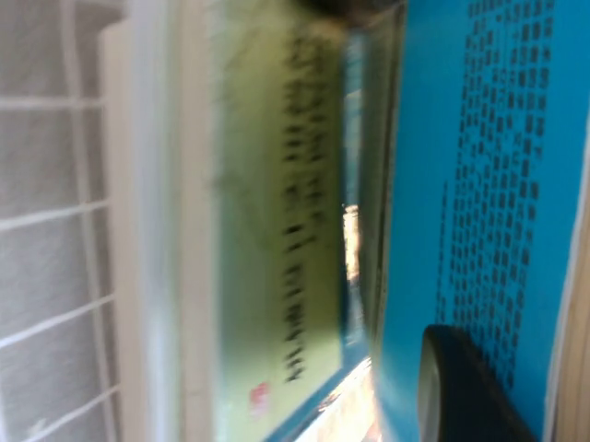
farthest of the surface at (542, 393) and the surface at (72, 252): the surface at (72, 252)
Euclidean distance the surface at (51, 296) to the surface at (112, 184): 2 in
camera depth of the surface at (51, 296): 9 in
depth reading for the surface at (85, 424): 9 in
